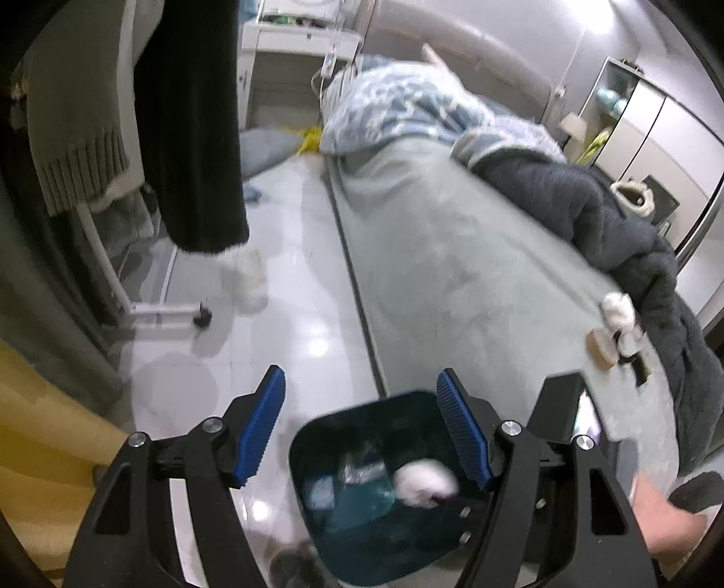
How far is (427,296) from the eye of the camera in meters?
0.413

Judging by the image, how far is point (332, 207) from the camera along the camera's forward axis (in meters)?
1.017

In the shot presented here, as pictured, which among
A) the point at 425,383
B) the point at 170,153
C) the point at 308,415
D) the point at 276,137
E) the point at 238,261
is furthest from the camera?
the point at 276,137

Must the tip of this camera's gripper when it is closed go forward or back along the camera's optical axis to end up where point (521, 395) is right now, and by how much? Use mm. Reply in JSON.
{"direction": "forward", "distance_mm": 119}

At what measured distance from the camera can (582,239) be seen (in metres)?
0.401

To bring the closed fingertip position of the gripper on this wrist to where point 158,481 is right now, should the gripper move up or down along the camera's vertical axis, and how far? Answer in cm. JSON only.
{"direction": "down", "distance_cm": 2.1}

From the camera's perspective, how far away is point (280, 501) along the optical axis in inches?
16.72

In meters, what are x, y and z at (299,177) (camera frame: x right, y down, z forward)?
(-0.258, -0.522, 1.098)

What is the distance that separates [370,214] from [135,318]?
2.139ft

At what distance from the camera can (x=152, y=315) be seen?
0.524 metres

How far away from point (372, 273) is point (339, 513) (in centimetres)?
51.0

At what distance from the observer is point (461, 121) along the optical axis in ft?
1.780

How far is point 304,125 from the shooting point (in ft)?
4.698

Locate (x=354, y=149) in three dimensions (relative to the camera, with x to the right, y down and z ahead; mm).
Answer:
(-12, -415, 694)

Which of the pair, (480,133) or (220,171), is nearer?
(220,171)

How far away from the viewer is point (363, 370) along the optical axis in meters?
0.651

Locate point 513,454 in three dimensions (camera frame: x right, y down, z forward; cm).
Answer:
(4.4, 4.4, 6.1)

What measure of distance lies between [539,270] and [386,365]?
0.329 meters

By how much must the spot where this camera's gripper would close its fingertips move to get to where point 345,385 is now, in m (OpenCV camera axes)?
(-0.033, 0.163, 0.485)

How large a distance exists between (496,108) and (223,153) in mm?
1713

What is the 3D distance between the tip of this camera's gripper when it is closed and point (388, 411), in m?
0.257

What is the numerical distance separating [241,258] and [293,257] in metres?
0.158

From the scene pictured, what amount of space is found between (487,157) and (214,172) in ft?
1.435

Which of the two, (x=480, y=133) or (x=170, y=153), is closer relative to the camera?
(x=170, y=153)

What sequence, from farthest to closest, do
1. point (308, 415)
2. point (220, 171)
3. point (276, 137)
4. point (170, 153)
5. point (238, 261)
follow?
point (276, 137), point (238, 261), point (308, 415), point (220, 171), point (170, 153)

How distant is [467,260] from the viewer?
0.357 m

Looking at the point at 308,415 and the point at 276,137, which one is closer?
the point at 308,415
